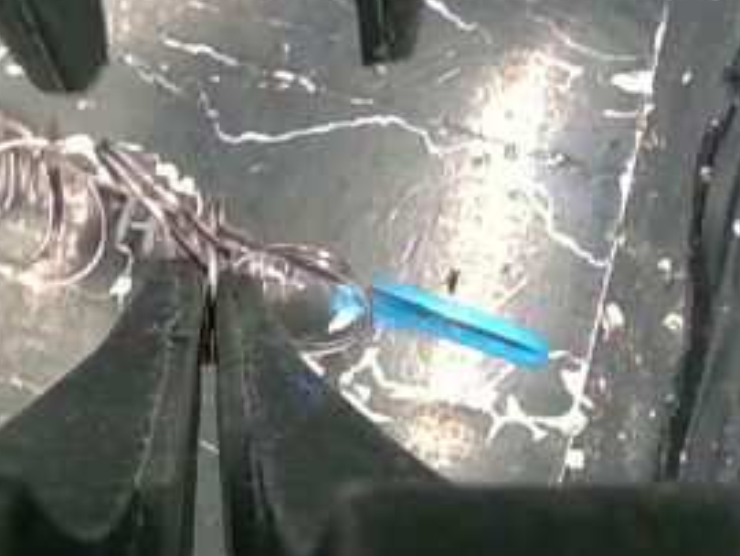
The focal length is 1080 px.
**What's the range from the camera to the surface at (524,412)? Answer in a sentence.**
Looking through the camera, the surface at (524,412) is about 0.352 m away.

**depth from camera for the surface at (697,149)
Answer in a sentence.**
The camera depth at the surface at (697,149) is 0.372 m.

**Please give distance of the surface at (697,149) from the surface at (385,340). Answer in a sentence.**
distance from the surface at (697,149) to the surface at (385,340) is roughly 0.124 m

**In the actual world, the surface at (242,86) is how far from the surface at (574,283)? Answer in a sentence.**
Taking depth into account, the surface at (242,86) and the surface at (574,283) are 0.124 m apart.

**I'm trying to figure out how much farther back the surface at (574,283) is than the surface at (127,464). Any idea? Answer in a sentence.**
With the surface at (127,464) set to zero depth, the surface at (574,283) sits at 0.276 m.

**Give me the depth of the surface at (385,340). Answer in a sentence.**
The distance between the camera and the surface at (385,340) comes out to 0.347 m.

